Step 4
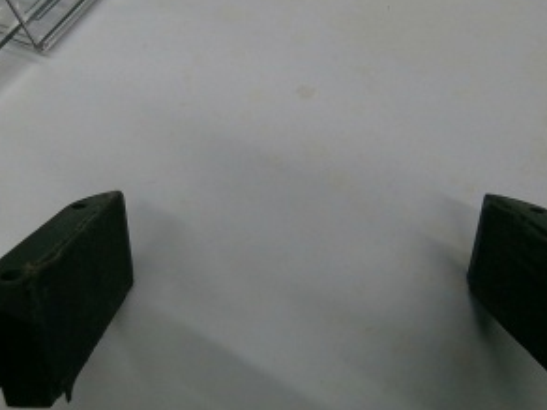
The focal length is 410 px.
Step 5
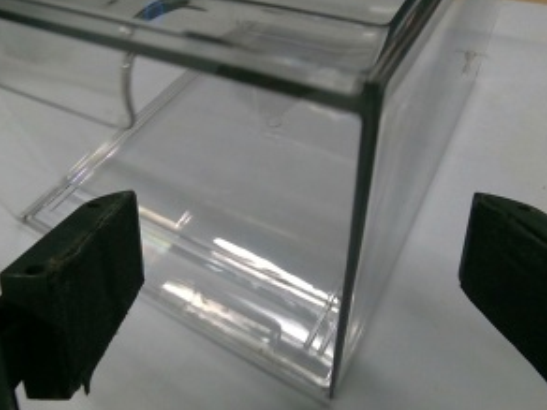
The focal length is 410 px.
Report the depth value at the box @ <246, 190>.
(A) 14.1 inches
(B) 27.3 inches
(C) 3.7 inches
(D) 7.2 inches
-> (D)
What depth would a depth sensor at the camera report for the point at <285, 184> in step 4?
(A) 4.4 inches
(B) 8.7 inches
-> (A)
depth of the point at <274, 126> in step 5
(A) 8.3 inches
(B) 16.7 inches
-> (A)
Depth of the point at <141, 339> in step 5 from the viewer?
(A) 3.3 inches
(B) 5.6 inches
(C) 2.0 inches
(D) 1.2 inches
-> (B)
